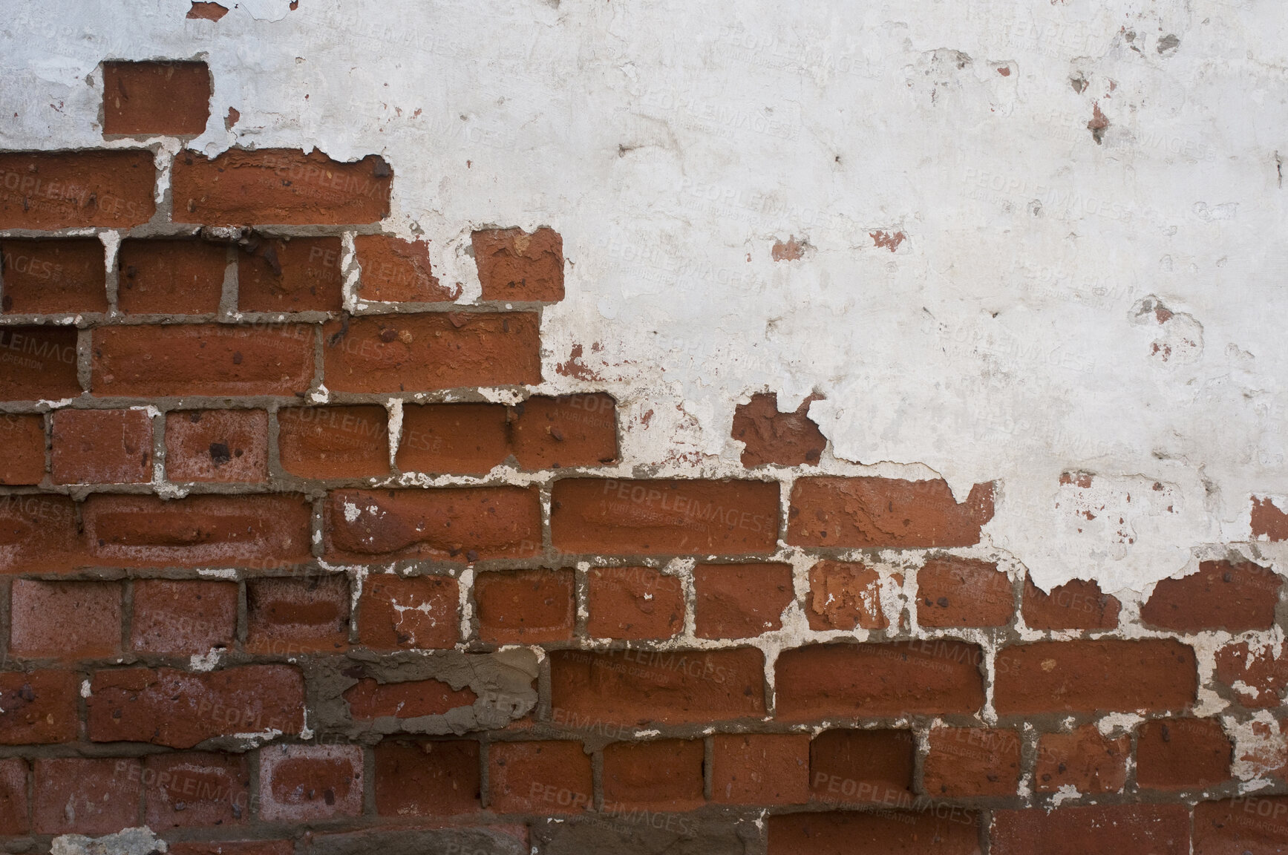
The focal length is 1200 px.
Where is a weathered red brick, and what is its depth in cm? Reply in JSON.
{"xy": [280, 189], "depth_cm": 120.8}
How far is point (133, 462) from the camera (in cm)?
119.3
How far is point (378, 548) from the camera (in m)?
1.208
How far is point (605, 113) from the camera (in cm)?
122.1
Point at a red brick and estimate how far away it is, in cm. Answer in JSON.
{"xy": [197, 529], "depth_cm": 120.6}
